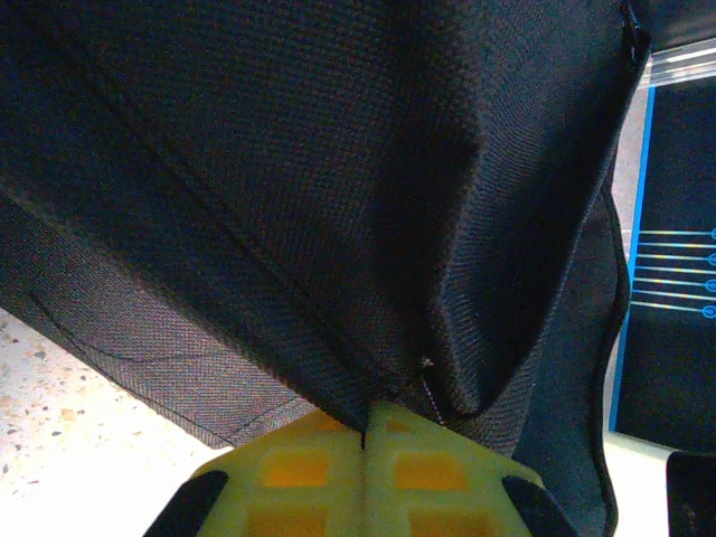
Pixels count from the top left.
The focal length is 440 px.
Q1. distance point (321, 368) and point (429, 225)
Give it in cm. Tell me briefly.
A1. Roughly 3.7 cm in a straight line.

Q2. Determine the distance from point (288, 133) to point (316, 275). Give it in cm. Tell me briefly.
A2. That's roughly 2.7 cm.

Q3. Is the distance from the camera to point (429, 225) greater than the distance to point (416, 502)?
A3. yes

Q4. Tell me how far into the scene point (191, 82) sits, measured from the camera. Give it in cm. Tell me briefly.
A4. Close to 7.2 cm.

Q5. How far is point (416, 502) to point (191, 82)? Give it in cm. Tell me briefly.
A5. About 7.3 cm apart.

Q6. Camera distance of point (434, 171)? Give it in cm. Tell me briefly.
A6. Somewhere near 9.0 cm.

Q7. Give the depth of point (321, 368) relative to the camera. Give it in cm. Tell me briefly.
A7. Close to 7.7 cm.

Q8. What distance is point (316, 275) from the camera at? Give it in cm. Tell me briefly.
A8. The camera is 8.4 cm from point (316, 275).

